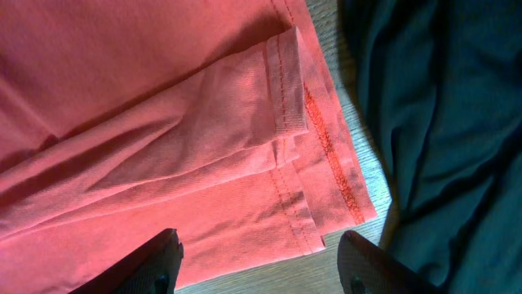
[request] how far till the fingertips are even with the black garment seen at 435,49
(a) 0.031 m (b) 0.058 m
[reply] (b)
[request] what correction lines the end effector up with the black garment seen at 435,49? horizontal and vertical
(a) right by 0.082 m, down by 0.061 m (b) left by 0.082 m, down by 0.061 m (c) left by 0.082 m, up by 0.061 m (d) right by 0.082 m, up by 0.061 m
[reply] (d)
